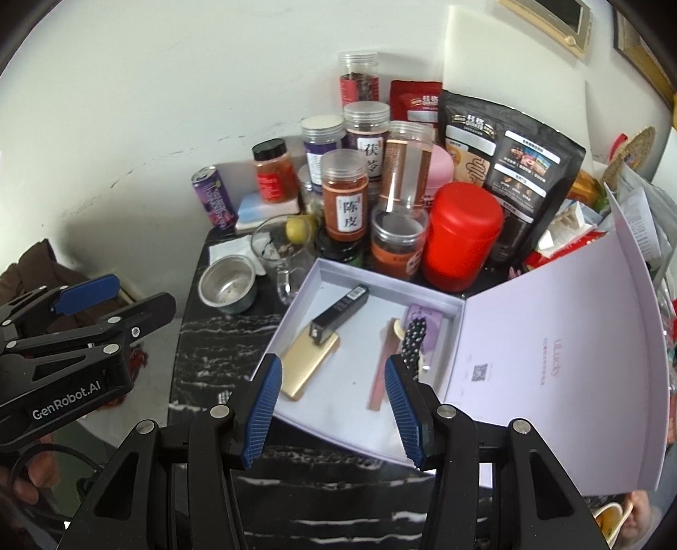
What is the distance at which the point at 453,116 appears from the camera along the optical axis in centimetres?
32.5

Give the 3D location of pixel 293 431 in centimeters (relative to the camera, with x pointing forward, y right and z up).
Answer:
(29.7, -5.9, -20.2)

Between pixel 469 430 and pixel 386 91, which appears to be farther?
pixel 386 91

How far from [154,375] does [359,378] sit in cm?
67.2

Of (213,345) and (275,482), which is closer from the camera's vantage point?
(275,482)

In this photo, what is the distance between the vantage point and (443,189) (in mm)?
323

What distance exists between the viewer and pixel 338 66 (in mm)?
322

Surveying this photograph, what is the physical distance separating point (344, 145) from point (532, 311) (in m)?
0.299

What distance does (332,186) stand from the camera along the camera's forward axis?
1.001ft

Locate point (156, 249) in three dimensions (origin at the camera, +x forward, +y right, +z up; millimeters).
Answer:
(598, -497, 76)

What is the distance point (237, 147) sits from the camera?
0.423 m

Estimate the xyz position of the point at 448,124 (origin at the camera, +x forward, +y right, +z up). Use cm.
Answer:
(33.9, 17.1, 23.8)

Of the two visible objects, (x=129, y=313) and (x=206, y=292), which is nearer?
(x=129, y=313)

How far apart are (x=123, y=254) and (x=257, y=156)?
1.823ft

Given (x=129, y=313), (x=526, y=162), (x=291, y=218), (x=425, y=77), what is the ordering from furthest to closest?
1. (x=291, y=218)
2. (x=425, y=77)
3. (x=526, y=162)
4. (x=129, y=313)

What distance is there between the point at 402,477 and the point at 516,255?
0.376 meters

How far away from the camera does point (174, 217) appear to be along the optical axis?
52.6cm

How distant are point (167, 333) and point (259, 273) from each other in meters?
0.525

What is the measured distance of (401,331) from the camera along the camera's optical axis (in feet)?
1.111

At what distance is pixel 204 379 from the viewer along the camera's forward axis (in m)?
0.343

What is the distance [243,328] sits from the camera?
0.392 m

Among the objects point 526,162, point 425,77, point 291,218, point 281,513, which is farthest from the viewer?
point 291,218

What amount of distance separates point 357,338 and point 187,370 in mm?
276
